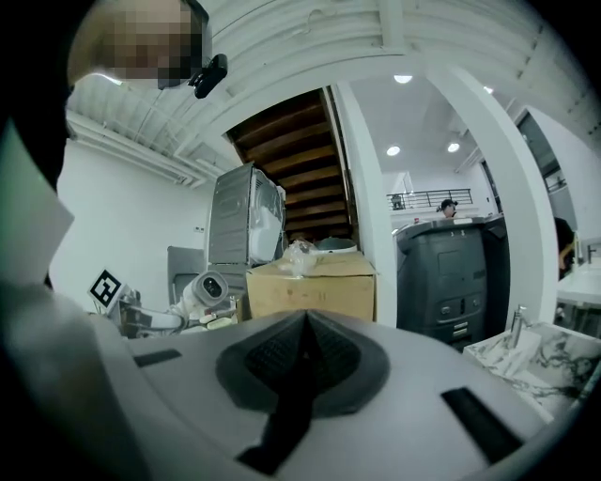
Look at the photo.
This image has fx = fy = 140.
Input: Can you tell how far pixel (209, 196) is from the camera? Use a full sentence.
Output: The distance from the camera to pixel (209, 196) is 100.0 inches.
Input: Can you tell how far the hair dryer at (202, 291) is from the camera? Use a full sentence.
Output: The distance from the camera to the hair dryer at (202, 291) is 8.3 inches.
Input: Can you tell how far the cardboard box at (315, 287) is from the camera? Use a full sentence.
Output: The distance from the camera to the cardboard box at (315, 287) is 18.3 inches.
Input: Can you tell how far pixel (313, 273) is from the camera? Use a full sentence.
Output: The distance from the camera to pixel (313, 273) is 19.2 inches.
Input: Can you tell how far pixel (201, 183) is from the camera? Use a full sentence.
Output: The distance from the camera to pixel (201, 183) is 81.7 inches.
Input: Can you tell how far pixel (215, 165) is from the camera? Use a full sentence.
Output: The distance from the camera to pixel (215, 165) is 74.0 inches.
